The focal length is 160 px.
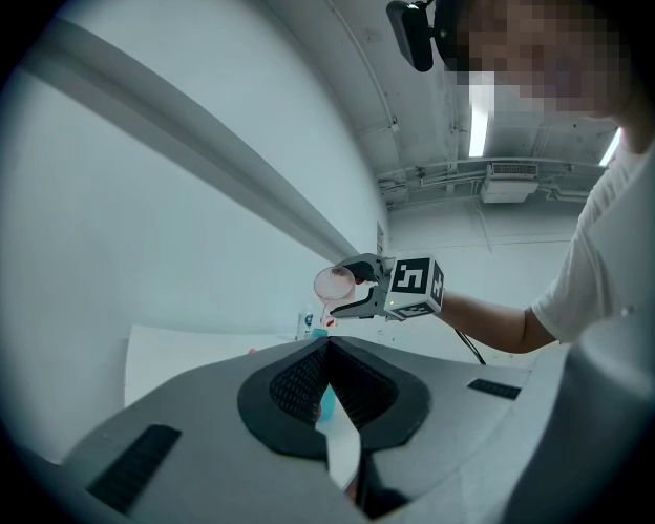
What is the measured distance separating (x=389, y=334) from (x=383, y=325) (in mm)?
185

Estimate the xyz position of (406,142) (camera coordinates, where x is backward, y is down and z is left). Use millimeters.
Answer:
(-1741, -1652, -1098)

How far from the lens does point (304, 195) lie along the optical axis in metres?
0.831

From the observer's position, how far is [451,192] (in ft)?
7.710

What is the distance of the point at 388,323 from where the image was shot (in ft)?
7.940

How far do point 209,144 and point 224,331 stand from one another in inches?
32.21

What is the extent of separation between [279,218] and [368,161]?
192.0 cm

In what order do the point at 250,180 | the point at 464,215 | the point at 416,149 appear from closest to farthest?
the point at 250,180 < the point at 416,149 < the point at 464,215

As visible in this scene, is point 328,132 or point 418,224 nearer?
point 328,132

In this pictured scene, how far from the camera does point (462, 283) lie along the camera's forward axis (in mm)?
2050

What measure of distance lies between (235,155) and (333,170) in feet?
2.498

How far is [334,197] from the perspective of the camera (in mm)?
1120

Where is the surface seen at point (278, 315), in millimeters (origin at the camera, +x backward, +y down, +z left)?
(-841, 301, 272)

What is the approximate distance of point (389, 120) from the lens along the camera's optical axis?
138.8cm

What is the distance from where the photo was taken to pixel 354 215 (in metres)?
1.429

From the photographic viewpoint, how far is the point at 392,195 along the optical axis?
265.7 cm

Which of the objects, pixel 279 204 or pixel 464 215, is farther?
pixel 464 215

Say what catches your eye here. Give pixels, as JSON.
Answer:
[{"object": "cup", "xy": [332, 284]}]
